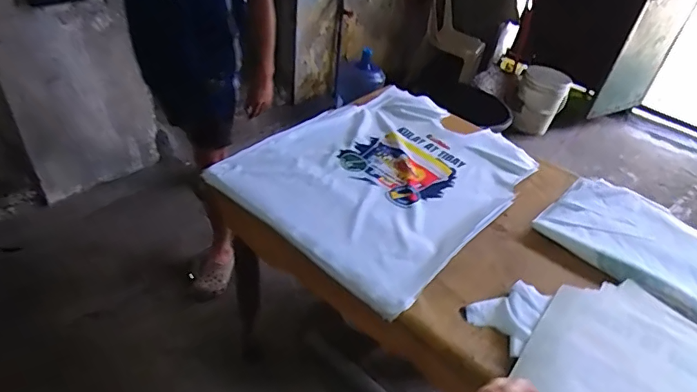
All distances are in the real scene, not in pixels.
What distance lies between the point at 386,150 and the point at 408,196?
0.18 m

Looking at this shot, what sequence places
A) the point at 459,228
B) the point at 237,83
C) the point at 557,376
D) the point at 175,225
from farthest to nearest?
the point at 175,225 > the point at 237,83 > the point at 459,228 > the point at 557,376

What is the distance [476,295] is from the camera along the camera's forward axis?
35.38 inches

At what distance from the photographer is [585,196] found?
115.7 centimetres

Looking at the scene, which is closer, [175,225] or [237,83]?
[237,83]

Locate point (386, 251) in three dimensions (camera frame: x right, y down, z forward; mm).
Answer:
(74, 109, 929)

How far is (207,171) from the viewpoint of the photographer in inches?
43.33

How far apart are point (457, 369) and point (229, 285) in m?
1.13

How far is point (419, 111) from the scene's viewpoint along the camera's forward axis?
4.589 feet

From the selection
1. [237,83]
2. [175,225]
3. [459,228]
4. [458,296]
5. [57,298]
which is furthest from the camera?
[175,225]

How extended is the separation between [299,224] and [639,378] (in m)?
0.65

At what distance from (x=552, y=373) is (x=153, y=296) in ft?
4.62

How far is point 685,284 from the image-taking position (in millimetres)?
970

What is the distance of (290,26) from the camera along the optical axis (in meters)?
2.41

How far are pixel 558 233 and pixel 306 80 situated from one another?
6.447 ft

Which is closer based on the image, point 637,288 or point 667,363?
point 667,363

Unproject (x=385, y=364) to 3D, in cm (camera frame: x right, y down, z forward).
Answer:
(12.1, 54.5, 153.7)

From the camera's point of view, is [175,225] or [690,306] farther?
[175,225]

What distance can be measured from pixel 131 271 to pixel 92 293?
0.15m

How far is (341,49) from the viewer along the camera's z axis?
2.80 meters

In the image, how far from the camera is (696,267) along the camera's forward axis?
1028mm

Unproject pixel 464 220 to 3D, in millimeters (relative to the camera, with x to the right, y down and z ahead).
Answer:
(254, 53, 1053)

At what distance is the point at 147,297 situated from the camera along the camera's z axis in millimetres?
1698
